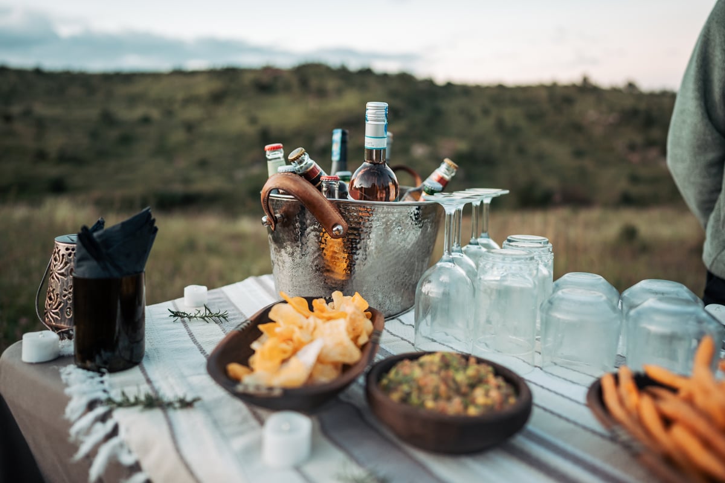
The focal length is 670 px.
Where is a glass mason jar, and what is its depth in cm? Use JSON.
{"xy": [506, 308], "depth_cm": 103.8}
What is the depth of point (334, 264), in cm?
112.8
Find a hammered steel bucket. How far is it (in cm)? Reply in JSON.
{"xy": [347, 244], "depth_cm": 110.8}
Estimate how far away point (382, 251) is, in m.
1.118
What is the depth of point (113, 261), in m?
0.882
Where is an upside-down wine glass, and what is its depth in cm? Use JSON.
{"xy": [444, 295], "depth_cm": 103.8}
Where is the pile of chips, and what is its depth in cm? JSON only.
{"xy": [307, 342], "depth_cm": 85.1}
